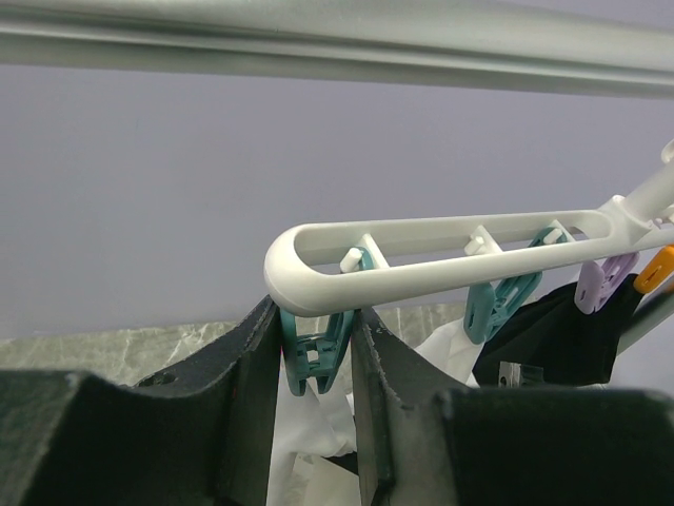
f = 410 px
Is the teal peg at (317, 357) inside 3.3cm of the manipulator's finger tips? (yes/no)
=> Yes.
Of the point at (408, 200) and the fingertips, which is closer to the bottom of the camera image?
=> The fingertips.
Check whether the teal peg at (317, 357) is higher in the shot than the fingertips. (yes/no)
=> No.
